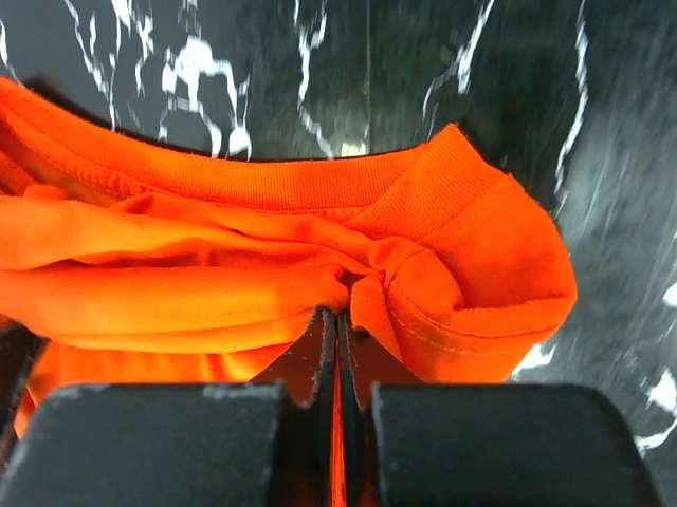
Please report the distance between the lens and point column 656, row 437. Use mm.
135 millimetres
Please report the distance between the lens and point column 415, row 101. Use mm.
123 millimetres
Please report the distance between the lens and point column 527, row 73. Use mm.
110 millimetres
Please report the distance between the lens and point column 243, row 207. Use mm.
149 millimetres
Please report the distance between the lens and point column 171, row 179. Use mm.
155 millimetres
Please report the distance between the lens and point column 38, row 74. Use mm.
168 millimetres
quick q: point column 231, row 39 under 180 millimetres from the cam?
yes
